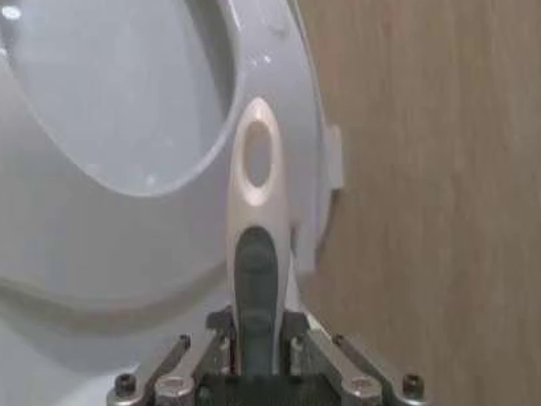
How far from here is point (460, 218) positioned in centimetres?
63.3

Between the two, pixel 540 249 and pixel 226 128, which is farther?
pixel 540 249

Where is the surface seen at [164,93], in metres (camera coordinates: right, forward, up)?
(-0.104, 0.415, 0.081)

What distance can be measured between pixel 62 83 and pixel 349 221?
0.54 m

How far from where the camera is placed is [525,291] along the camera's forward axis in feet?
1.87

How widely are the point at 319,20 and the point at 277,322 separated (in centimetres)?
73.9

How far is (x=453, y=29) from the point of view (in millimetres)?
633

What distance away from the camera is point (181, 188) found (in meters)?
0.34

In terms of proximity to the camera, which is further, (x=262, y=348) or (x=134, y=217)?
(x=134, y=217)

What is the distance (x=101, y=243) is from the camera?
309 mm

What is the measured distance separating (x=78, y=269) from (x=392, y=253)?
1.765 ft

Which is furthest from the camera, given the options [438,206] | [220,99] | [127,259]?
[438,206]

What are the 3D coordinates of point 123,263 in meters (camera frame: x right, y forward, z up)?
(-0.113, 0.324, -0.035)

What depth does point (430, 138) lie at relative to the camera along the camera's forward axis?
0.67m

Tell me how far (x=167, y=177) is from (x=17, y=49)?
0.486 ft

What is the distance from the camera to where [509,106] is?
0.58 m

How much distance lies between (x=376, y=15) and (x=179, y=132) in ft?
1.49

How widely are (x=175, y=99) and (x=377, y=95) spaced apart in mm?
423

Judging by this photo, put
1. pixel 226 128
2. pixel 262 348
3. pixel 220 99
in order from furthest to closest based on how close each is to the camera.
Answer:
pixel 220 99, pixel 226 128, pixel 262 348

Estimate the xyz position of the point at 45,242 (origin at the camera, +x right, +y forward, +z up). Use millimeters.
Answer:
(-153, 284, -20)

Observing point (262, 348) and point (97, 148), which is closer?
point (262, 348)

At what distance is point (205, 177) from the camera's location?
34.7 centimetres

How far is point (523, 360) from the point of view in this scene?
0.58 m
